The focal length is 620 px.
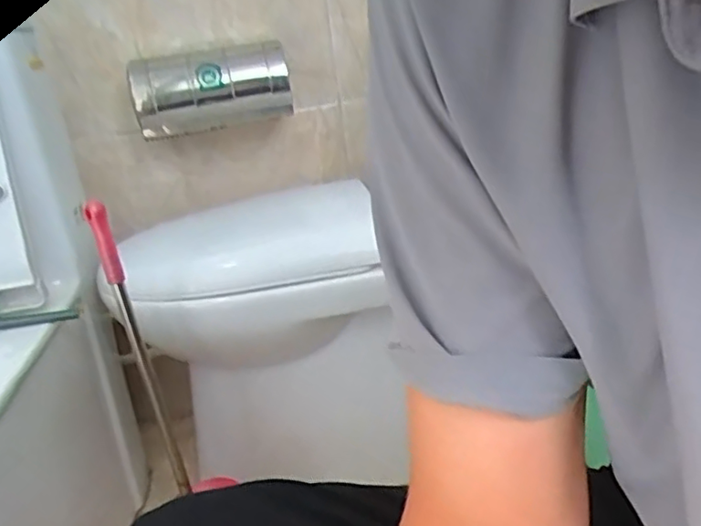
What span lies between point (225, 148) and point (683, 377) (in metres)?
0.912

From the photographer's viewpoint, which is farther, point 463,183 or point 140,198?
point 140,198

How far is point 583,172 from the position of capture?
7.94 inches

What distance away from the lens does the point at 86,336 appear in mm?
881

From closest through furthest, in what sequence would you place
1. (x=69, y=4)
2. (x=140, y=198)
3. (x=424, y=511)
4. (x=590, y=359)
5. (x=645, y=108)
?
(x=645, y=108) < (x=590, y=359) < (x=424, y=511) < (x=69, y=4) < (x=140, y=198)

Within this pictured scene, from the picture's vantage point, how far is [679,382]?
0.200m

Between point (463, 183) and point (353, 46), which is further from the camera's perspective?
point (353, 46)

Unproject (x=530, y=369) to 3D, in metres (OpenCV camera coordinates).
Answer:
(0.069, 0.041, 0.237)

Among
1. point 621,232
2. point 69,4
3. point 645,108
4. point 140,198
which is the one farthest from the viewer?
point 140,198

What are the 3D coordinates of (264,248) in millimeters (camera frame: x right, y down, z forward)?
(-133, -22, 950)

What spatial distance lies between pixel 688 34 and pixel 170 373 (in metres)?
1.045

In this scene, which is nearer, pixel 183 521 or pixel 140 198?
pixel 183 521

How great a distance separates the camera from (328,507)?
41.7 cm

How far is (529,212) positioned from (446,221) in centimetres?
3.5

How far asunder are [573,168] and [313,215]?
0.862 metres

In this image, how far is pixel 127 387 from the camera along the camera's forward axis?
105.4 centimetres

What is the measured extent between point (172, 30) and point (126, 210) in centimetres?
29.8

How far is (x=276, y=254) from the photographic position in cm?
96.4

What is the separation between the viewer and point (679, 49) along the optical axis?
154 mm

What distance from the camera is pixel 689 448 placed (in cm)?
20.8

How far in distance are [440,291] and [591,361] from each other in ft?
0.199

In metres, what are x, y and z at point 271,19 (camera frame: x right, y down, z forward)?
(-0.131, -0.404, 1.023)

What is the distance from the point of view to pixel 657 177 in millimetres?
187
